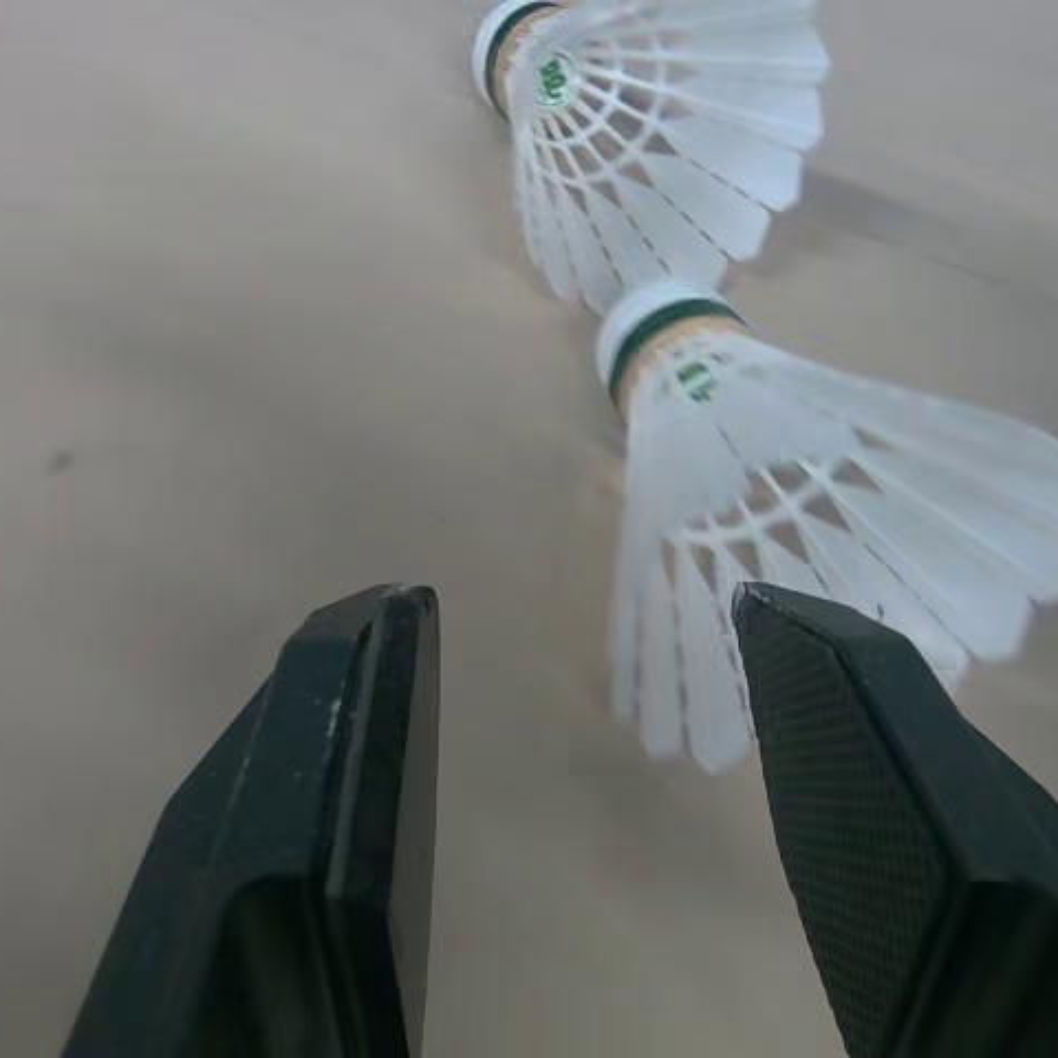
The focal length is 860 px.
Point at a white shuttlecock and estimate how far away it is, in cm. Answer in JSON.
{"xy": [666, 120], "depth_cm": 19.0}
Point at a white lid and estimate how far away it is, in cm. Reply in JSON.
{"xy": [657, 296], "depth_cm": 14.5}
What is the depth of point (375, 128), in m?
0.209
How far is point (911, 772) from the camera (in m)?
0.063
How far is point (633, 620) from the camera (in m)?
0.140
